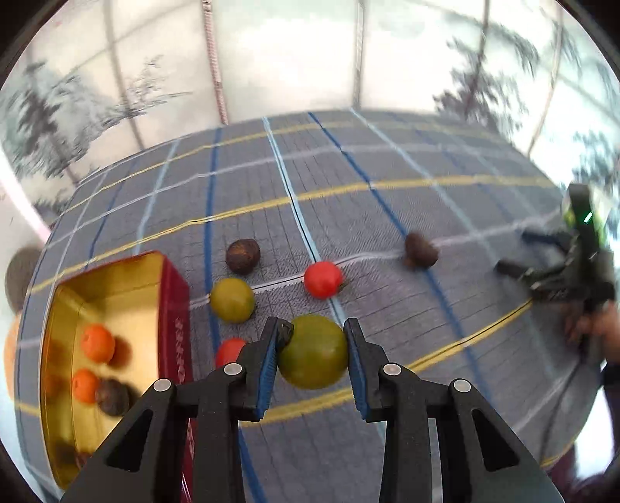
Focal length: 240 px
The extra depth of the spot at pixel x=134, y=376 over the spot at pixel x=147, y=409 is eleven centimetres.
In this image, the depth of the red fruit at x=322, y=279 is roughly nineteen centimetres.
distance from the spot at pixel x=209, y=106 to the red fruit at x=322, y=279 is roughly eighty-three centimetres
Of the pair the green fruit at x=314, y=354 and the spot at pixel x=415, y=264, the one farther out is the spot at pixel x=415, y=264.
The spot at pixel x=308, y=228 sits twenty-five centimetres from the camera.
